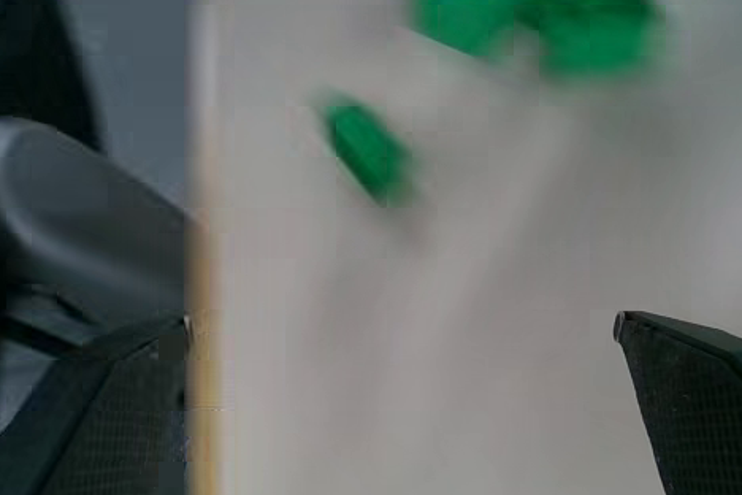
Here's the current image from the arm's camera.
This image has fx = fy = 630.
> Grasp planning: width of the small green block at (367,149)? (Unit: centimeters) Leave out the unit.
1.6
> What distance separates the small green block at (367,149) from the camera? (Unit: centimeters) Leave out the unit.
18.3
